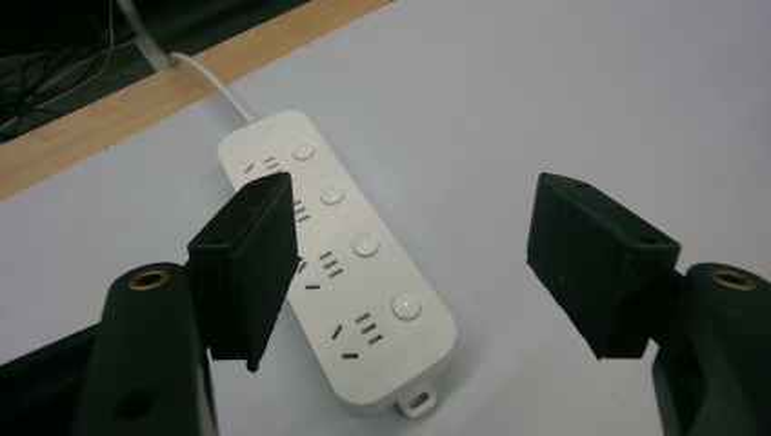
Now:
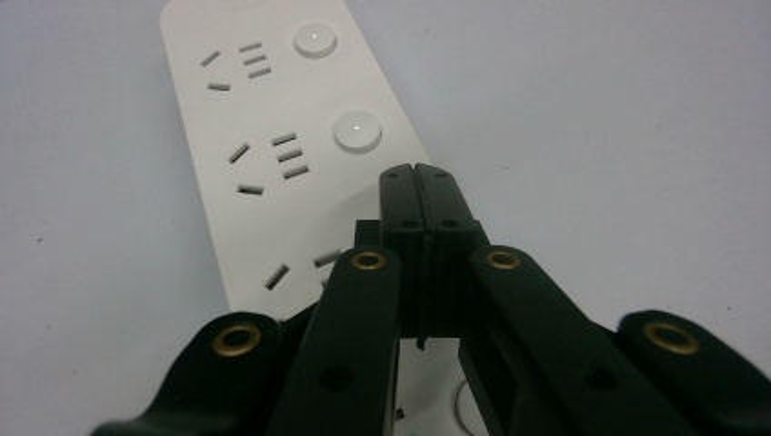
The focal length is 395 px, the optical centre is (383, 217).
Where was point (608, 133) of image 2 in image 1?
[472, 176]
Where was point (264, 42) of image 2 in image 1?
[276, 156]
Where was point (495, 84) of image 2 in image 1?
[407, 158]
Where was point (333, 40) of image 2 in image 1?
[313, 150]
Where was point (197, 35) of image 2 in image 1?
[239, 157]
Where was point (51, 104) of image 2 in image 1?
[148, 206]
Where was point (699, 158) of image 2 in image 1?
[523, 183]
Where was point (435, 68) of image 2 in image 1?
[372, 154]
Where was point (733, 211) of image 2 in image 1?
hidden
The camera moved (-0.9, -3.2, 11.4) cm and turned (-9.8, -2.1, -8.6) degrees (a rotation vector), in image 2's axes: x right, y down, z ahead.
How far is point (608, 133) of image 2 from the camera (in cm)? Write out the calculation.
Match in image 1: (472, 176)
Lens distortion: small
Corrected for the turn = (472, 176) rotated by (9.8, 2.1, 8.6) degrees = (501, 121)
Shift in x = 501 - 608 = -107 px
Pixels from centre = 501 - 383 = 118 px
Depth = (focal length * move right - pixels from centre * move ahead) / shift = (395 * (-0.9) - 118 * 11.4) / (-107) = (-355.5 - 1345.2) / (-107) = -1700.7 / (-107) = 15.9 cm
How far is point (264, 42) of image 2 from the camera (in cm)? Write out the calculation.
Match in image 1: (276, 156)
Lens distortion: small
Corrected for the turn = (276, 156) rotated by (9.8, 2.1, 8.6) degrees = (303, 70)
Shift in x = 303 - 264 = 39 px
Pixels from centre = 303 - 383 = -80 px
Depth = (focal length * move right - pixels from centre * move ahead) / shift = (395 * (-0.9) - (-80) * 11.4) / 39 = (-355.5 - (-912)) / 39 = 556.5 / 39 = 14.3 cm
